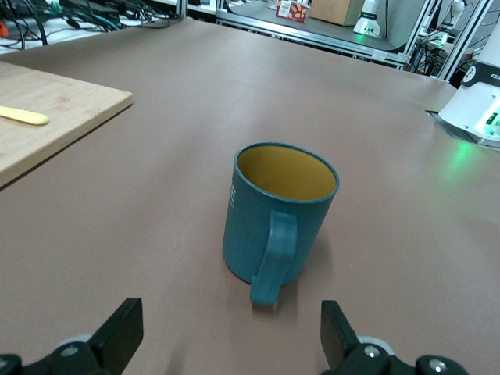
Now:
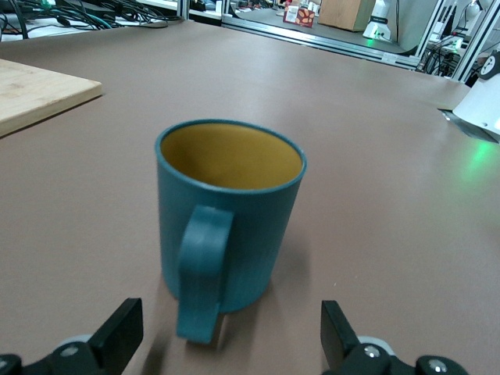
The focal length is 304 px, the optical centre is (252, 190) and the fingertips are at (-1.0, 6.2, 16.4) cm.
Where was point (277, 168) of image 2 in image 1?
[319, 182]
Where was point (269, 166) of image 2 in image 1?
[312, 181]
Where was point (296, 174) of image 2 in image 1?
[333, 189]
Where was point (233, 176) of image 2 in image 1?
[286, 187]
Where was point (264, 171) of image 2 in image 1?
[309, 184]
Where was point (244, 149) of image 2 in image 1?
[294, 166]
